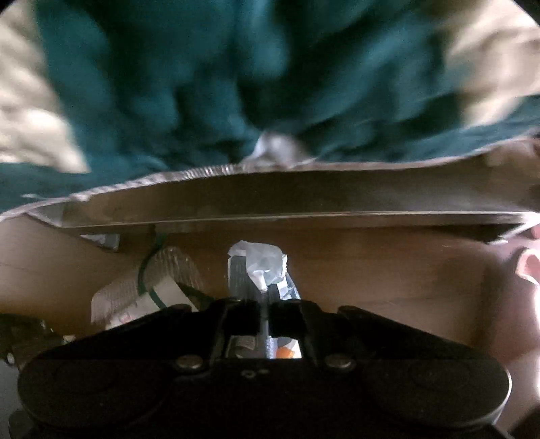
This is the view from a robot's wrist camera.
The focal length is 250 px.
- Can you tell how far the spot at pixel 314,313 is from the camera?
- 8.8cm
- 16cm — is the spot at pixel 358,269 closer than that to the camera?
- no
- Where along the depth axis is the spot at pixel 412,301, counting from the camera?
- 24.1cm
